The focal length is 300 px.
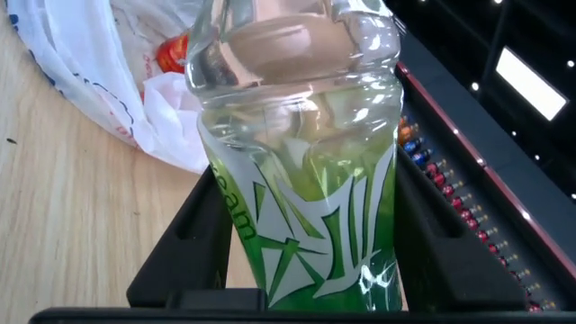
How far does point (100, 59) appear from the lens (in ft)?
0.695

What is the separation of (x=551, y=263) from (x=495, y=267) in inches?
91.74

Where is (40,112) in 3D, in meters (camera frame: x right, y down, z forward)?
(-0.165, -0.032, 0.196)

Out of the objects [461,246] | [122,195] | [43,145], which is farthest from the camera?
[122,195]

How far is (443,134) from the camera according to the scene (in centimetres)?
225.7

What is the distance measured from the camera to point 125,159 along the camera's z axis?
0.236 metres

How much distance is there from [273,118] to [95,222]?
16.9 centimetres

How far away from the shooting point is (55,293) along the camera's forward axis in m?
0.149

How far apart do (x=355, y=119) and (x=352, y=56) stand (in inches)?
0.68

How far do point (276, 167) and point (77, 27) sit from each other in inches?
8.95

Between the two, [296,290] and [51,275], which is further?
[51,275]

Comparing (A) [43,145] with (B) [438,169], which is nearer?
(A) [43,145]

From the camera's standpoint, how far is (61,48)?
0.204 metres

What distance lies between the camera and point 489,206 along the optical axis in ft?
6.421

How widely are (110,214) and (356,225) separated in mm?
182

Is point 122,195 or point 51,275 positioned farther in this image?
point 122,195

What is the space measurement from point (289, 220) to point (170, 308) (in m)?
0.037

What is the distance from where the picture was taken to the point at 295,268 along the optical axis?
88mm

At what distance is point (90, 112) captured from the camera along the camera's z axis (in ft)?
0.717

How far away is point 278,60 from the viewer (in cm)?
7.9

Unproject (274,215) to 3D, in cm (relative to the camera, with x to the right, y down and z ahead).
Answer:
(-0.3, 1.6, 8.4)

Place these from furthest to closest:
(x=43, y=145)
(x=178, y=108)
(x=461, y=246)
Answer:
(x=178, y=108) > (x=43, y=145) > (x=461, y=246)

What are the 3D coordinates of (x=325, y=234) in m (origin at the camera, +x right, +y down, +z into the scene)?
(0.011, 0.021, 0.083)
